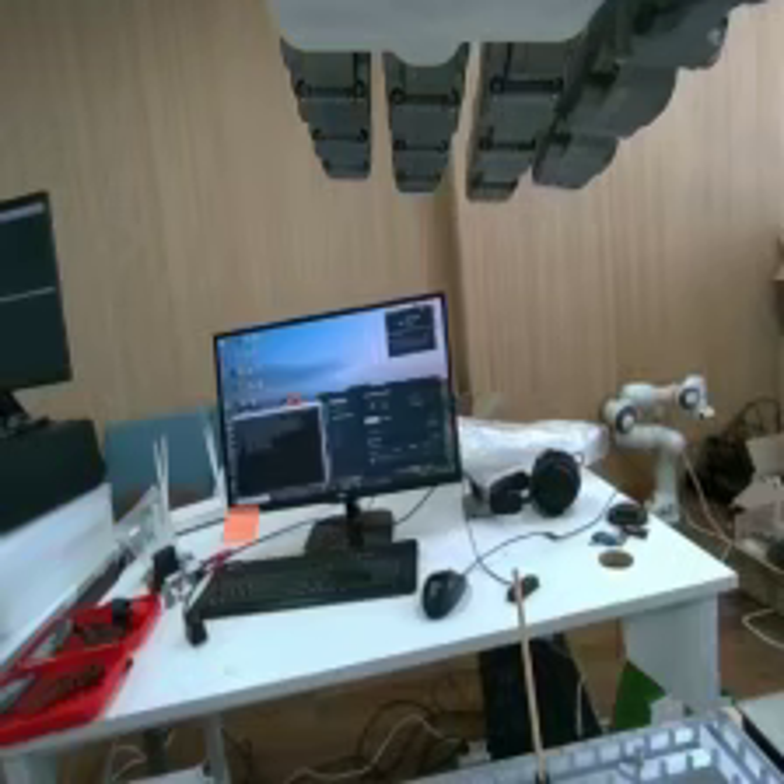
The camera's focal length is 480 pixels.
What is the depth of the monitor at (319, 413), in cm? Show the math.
Physical size ≈ 53.7 cm
Opposite edges: (221, 424), (454, 399)
Apparent size = √((454 - 221)² + (424 - 399)²) = 234 px
Depth = focal length × physical size / apparent size = 480 × 53.7 / 234 = 110.2 cm
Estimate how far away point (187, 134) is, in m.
2.548
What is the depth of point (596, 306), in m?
2.579
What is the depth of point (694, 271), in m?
2.736
